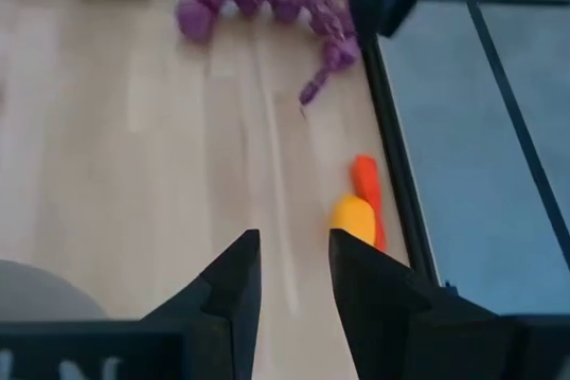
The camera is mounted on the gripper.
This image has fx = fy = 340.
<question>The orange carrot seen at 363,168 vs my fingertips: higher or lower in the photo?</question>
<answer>The orange carrot seen at 363,168 is higher in the photo.</answer>
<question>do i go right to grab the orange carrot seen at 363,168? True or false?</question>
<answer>true</answer>
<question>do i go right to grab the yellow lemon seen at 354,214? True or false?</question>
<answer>true</answer>
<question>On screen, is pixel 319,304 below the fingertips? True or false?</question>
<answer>True.</answer>
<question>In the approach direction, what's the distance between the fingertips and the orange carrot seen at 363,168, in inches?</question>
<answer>Something like 12.2in.</answer>
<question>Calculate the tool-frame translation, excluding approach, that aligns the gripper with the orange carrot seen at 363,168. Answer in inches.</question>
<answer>Move 4.5in right and 2.8in down.</answer>
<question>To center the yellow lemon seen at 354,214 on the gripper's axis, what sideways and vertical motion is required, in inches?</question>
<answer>Move the gripper 3.7in right and 4.3in down.</answer>
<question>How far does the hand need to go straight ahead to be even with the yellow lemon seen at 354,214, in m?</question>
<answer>0.260m from the fingertips.</answer>
